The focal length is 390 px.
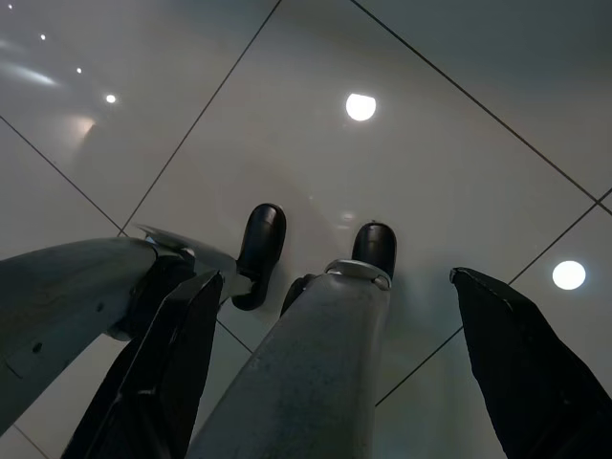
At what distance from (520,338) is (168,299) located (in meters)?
0.08

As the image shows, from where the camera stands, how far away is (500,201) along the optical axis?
0.56 meters

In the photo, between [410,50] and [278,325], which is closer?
[278,325]

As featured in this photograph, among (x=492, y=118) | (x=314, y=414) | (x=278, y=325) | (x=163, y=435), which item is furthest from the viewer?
(x=492, y=118)

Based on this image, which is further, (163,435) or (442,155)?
(442,155)

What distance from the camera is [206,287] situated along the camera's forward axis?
0.10 meters

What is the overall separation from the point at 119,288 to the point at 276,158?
0.39 m

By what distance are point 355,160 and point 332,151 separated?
0.04m

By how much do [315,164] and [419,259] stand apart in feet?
0.71

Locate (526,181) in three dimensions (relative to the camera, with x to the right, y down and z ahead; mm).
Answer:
(313, -59, 546)

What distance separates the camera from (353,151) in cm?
59.9

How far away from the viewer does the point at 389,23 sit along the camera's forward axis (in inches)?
22.62

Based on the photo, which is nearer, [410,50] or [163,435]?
[163,435]

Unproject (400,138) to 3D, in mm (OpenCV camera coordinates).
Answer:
(143, -127, 582)

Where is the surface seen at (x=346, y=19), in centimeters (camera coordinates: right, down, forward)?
(6.4, -30.7, 58.8)

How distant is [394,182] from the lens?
58.8 cm

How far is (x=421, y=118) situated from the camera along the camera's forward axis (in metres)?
0.57

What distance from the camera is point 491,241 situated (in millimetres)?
562

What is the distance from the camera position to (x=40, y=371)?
218 millimetres

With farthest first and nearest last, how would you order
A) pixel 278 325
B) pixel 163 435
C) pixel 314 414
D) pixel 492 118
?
pixel 492 118
pixel 278 325
pixel 314 414
pixel 163 435

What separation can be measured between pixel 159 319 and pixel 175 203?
615 millimetres

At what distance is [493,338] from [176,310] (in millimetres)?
74

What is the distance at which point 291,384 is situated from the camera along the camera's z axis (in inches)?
5.71
